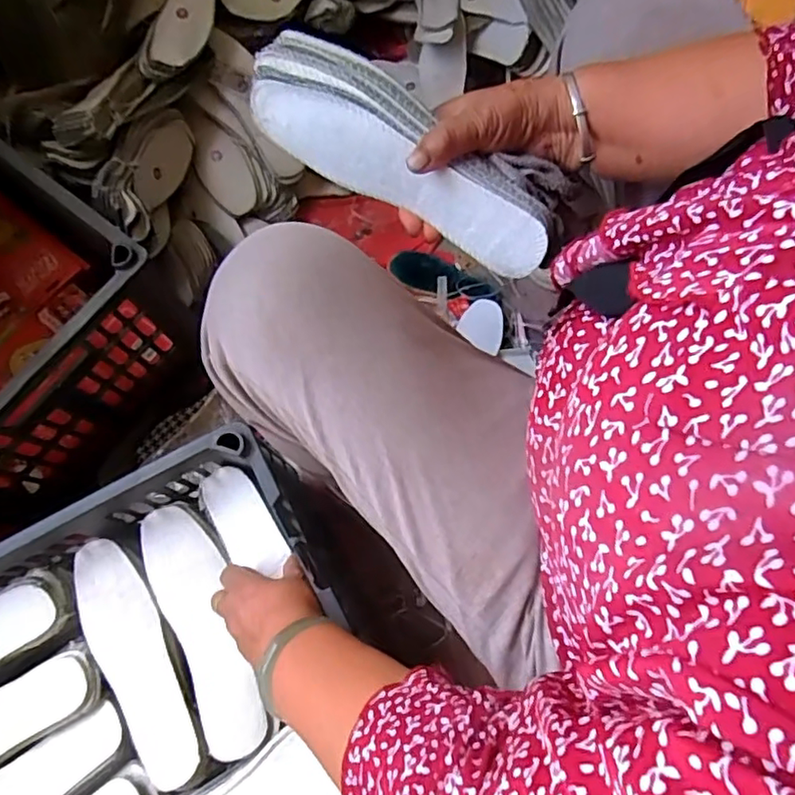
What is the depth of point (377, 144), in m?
0.389
